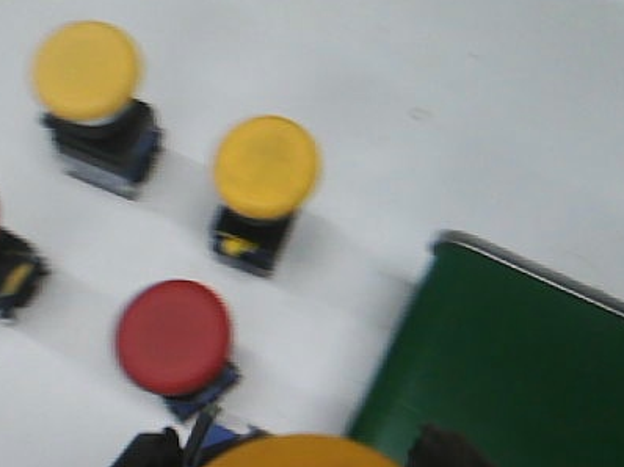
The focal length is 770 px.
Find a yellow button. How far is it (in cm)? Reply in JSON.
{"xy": [87, 68], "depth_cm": 26.7}
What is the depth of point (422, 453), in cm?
12.1
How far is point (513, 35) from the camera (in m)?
0.37
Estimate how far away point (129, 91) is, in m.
0.27
